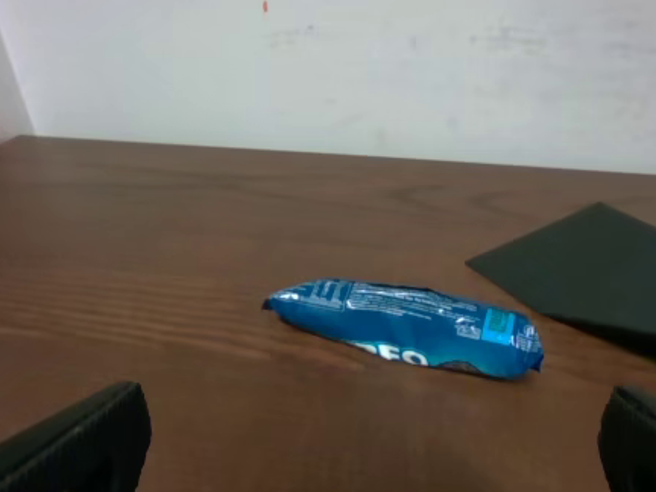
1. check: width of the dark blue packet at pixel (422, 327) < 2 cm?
no
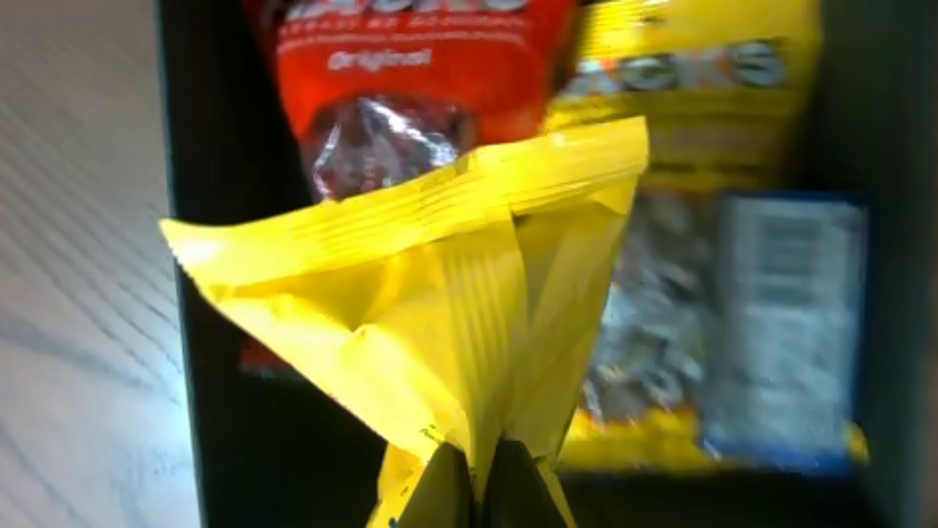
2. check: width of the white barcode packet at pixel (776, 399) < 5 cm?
yes
